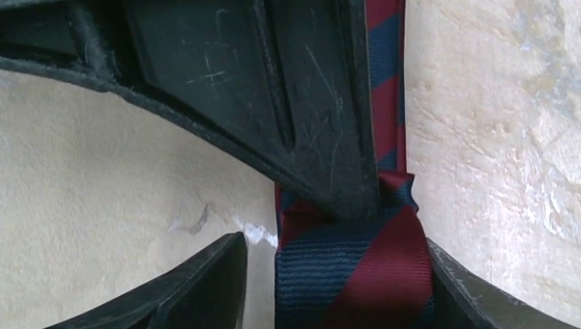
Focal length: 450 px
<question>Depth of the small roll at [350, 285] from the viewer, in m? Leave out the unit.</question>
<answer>0.111</answer>
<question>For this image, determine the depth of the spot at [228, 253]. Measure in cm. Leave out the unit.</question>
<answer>13.5</answer>
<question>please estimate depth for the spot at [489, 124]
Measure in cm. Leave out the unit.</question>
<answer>16.5</answer>
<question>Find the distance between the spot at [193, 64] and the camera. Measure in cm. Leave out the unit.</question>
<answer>9.6</answer>
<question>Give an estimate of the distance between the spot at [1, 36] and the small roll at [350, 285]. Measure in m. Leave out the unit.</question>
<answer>0.091</answer>
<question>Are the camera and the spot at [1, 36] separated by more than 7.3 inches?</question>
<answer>No</answer>
